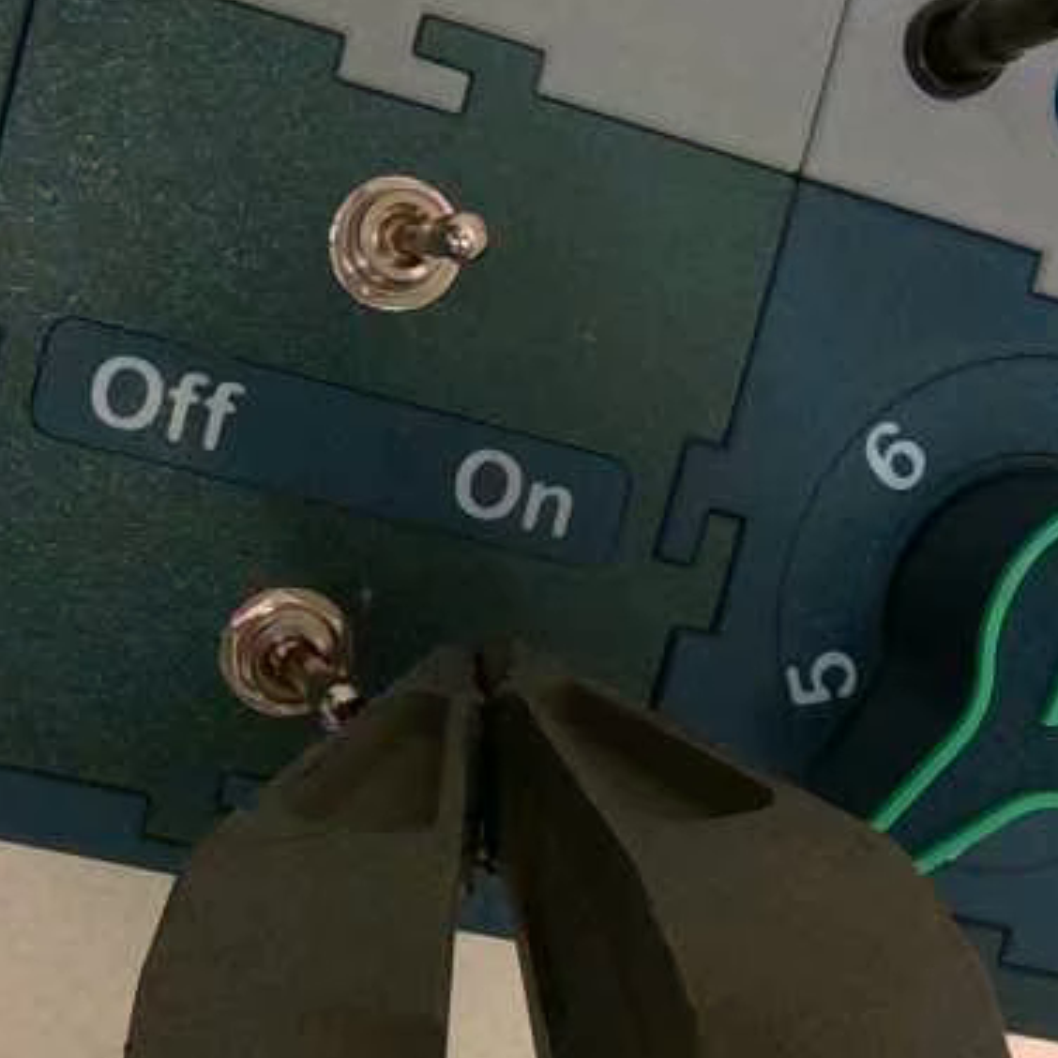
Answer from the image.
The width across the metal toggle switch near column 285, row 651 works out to 0.7 inches.
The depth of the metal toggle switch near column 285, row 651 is 6.0 inches.
